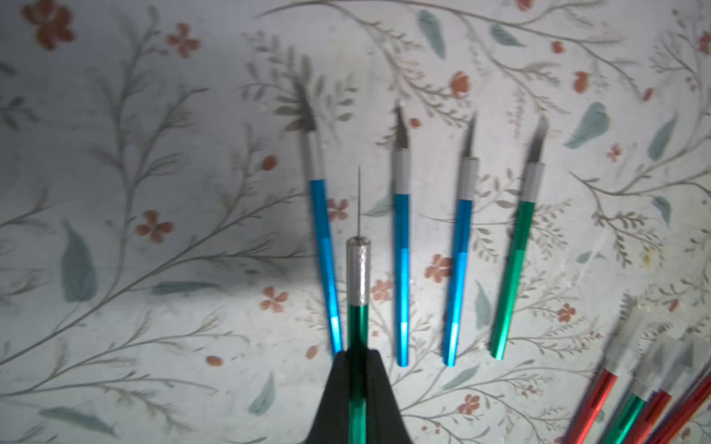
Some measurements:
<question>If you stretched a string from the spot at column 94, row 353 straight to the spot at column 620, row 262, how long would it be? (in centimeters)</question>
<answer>Roughly 31.2 cm.</answer>
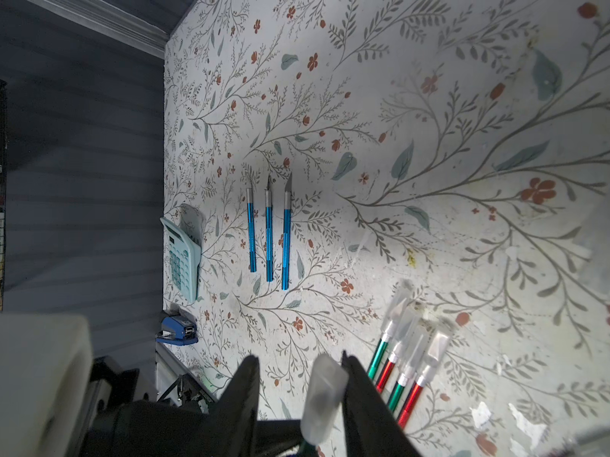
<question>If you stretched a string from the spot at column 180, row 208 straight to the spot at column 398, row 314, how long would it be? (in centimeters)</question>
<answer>Roughly 50.8 cm.</answer>
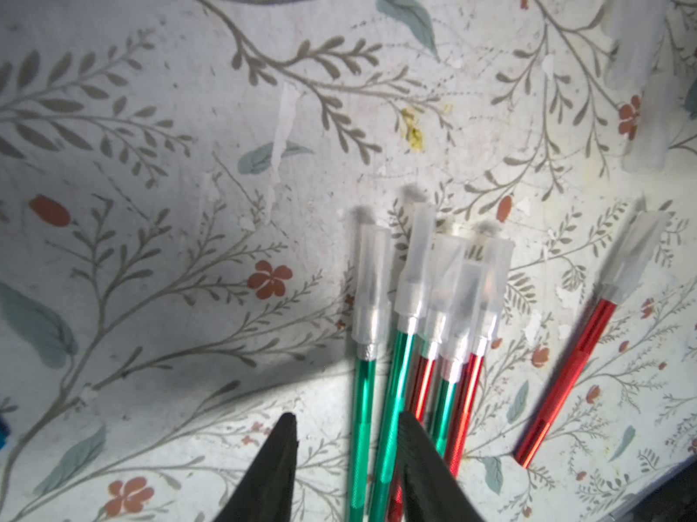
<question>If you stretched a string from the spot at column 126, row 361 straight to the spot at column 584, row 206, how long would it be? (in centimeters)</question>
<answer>Roughly 19.9 cm.</answer>
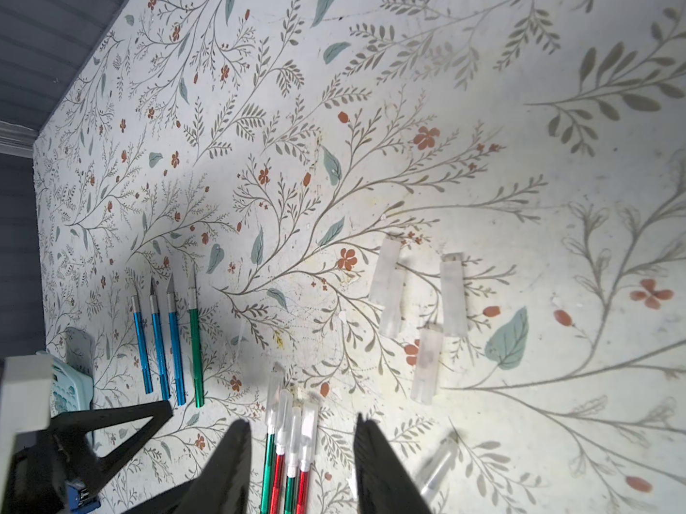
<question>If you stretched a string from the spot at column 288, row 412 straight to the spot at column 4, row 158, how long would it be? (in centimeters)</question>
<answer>Roughly 81.8 cm.</answer>
